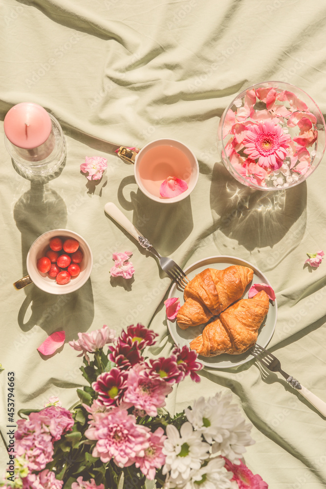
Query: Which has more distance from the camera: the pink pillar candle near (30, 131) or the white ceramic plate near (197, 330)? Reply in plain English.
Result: Between the white ceramic plate near (197, 330) and the pink pillar candle near (30, 131), the greater distance from the camera belongs to the white ceramic plate.
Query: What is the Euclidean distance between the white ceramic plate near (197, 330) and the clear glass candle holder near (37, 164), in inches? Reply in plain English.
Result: In the real scene, the white ceramic plate near (197, 330) and the clear glass candle holder near (37, 164) are separated by 13.8 inches, point to point.
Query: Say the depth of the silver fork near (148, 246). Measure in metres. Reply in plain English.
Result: Relative to the camera, the silver fork near (148, 246) sits at a depth of 0.805 metres.
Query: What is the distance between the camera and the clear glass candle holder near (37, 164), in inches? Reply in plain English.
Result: Relative to the camera, the clear glass candle holder near (37, 164) sits at a depth of 30.4 inches.
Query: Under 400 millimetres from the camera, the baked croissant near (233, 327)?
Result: No.
